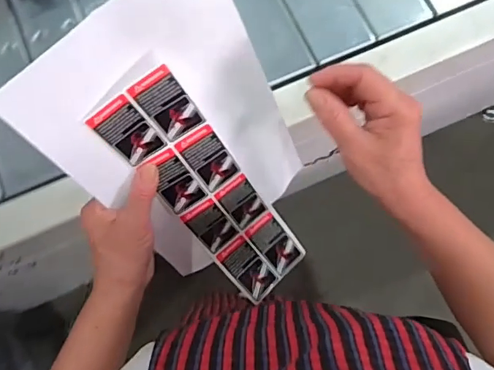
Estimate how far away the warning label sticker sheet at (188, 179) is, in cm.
42.7
